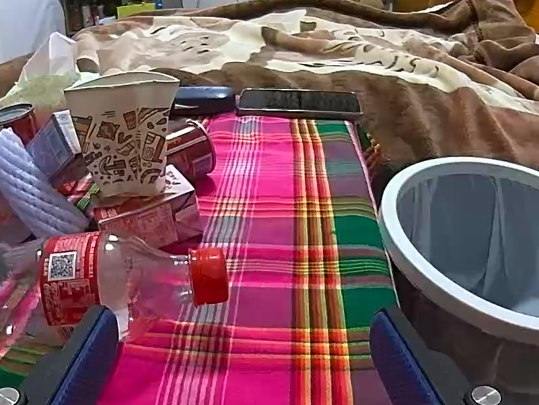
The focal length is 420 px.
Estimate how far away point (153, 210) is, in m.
0.272
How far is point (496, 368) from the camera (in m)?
0.218
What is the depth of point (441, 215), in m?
0.394
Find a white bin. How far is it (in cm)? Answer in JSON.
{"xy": [527, 279], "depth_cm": 36.0}
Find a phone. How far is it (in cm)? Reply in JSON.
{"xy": [274, 102], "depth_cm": 51.8}
